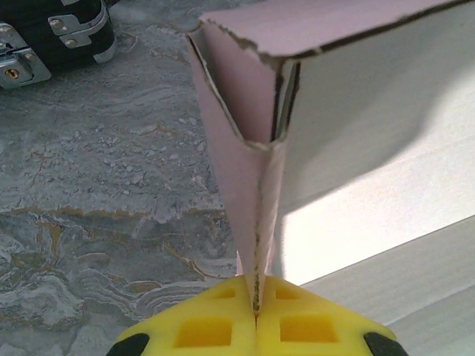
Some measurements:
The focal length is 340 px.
### what's the in-plane offset to the black case seen at (27,11) from the tool tip's line
Report lengths in centimeters. Return JSON. Count right and up as positive.
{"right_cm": -10, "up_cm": 7}

### Going 14 centimetres along the direction the fingers point: short of the black case seen at (27,11) still? Return JSON.
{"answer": false}

